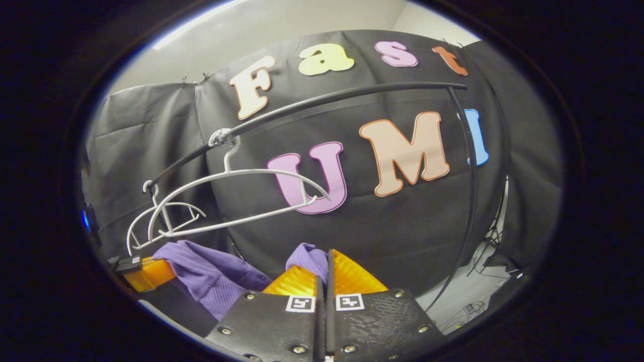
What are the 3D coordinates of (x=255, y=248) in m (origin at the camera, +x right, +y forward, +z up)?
(-0.320, 0.658, -0.337)

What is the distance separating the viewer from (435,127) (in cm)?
47.2

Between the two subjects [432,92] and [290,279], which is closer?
[290,279]

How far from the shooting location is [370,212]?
60.2 centimetres

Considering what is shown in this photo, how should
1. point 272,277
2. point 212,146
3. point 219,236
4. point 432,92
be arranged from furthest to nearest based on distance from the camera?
1. point 272,277
2. point 219,236
3. point 432,92
4. point 212,146

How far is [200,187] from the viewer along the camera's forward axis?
52.4cm

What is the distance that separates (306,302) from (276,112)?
0.267m

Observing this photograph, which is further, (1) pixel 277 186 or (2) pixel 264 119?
(1) pixel 277 186

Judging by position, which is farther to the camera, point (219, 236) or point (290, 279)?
point (219, 236)

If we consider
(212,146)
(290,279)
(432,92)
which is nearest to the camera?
(290,279)

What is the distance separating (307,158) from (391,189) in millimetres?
339

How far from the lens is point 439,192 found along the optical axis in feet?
1.759

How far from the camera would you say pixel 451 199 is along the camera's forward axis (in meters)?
0.530

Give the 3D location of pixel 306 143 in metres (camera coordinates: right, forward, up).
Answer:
(-0.063, 0.581, 0.178)

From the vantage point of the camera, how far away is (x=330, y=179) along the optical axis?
0.599 meters

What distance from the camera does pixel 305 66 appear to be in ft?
1.667

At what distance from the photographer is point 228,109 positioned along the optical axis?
0.570 metres

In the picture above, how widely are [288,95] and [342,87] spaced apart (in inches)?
8.64

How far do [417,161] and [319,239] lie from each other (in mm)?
536

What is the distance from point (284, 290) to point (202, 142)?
2.526 ft

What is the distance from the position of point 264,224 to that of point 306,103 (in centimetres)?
57.5

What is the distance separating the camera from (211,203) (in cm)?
58.0

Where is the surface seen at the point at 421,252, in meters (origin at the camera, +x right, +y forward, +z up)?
(0.471, 0.596, -0.365)
